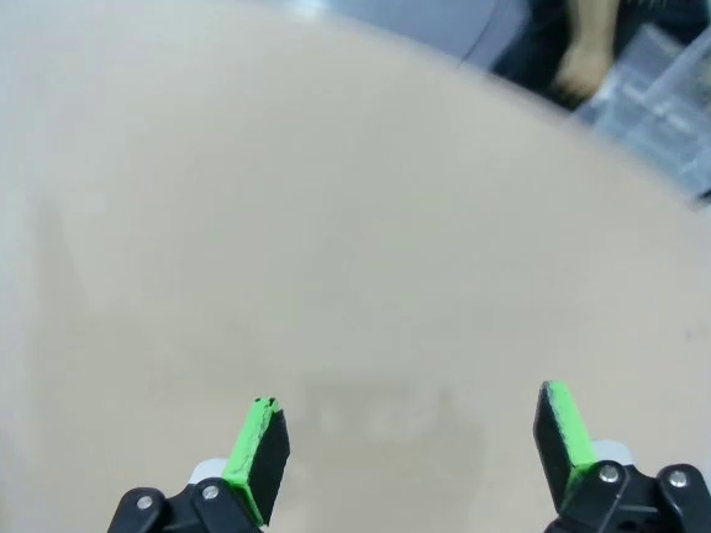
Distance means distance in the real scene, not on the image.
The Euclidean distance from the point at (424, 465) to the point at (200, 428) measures 6.6 inches.
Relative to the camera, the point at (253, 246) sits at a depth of 14.3 inches.
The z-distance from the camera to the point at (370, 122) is 15.9 inches.
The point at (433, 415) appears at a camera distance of 12.4 inches.
